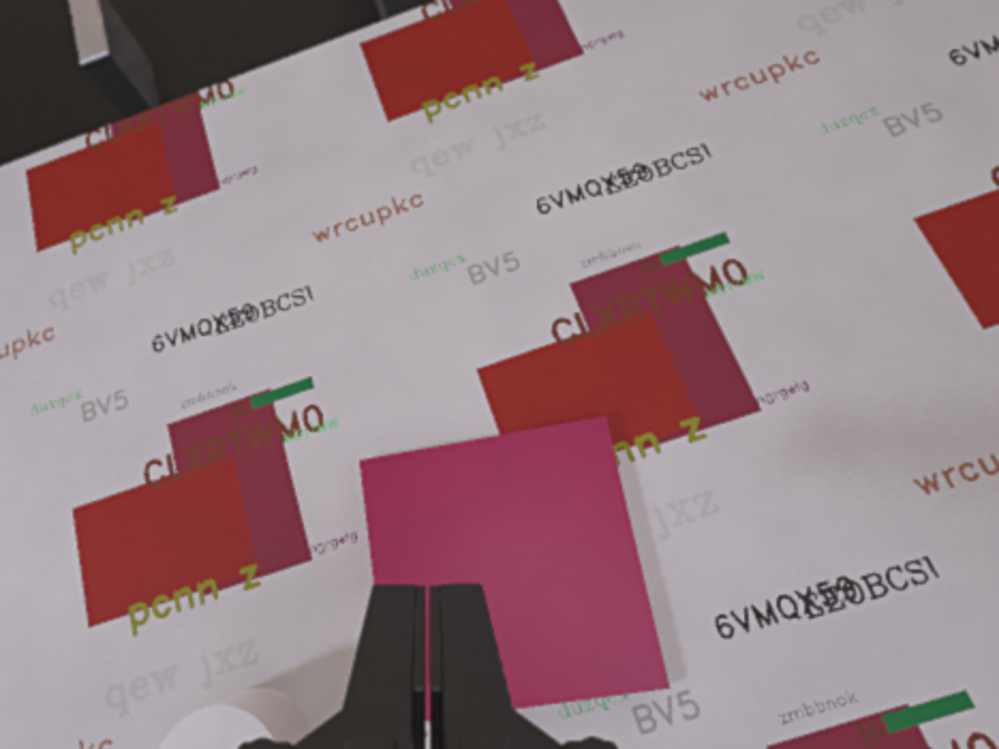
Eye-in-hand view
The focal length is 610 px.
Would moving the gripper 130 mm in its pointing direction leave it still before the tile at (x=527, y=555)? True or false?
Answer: false
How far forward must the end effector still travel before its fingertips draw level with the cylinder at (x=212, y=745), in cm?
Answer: 3.8 cm
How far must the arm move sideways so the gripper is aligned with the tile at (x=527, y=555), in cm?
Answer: right by 3.5 cm
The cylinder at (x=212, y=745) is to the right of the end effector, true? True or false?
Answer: false
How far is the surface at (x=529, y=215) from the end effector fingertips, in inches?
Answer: 7.3 in
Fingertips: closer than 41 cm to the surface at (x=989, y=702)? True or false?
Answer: true
